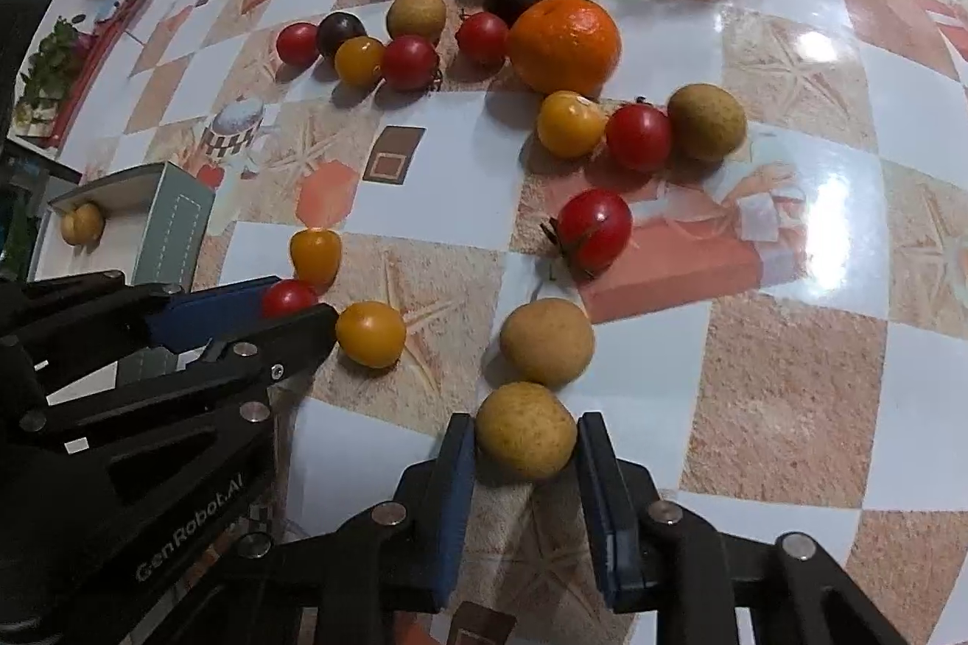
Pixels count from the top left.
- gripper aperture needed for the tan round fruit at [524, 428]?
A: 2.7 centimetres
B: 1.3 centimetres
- A
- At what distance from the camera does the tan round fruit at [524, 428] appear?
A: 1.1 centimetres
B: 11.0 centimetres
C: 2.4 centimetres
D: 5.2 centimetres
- B
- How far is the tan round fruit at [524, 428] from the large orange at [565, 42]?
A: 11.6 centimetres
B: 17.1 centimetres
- A
